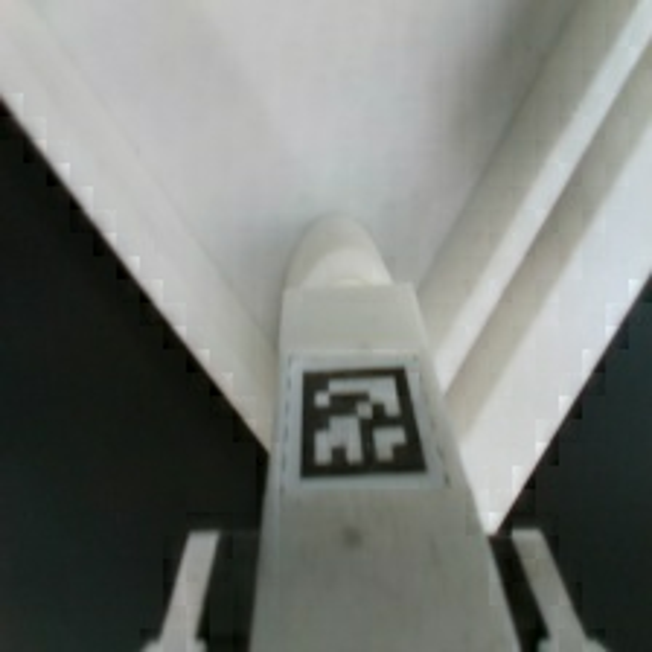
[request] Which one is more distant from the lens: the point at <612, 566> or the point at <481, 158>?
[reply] the point at <612, 566>
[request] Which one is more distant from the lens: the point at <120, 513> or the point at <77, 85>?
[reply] the point at <120, 513>
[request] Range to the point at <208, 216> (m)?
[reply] 0.140 metres
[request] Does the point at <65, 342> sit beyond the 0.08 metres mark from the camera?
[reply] yes
